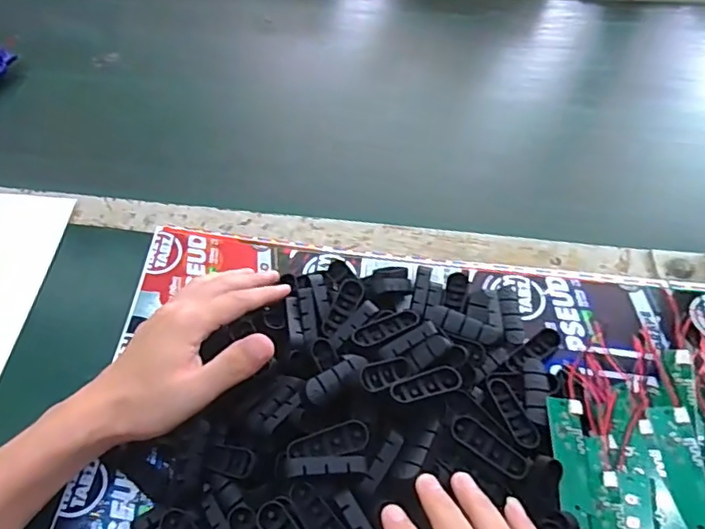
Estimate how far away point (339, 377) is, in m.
0.348
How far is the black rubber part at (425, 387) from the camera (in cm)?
36.2
